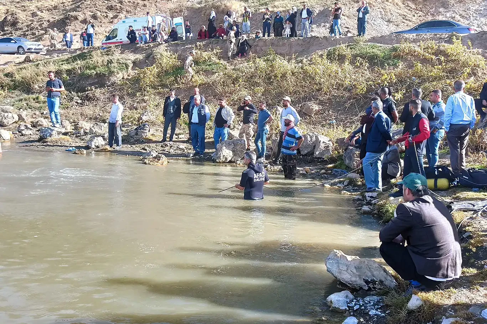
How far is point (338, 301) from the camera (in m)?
4.832
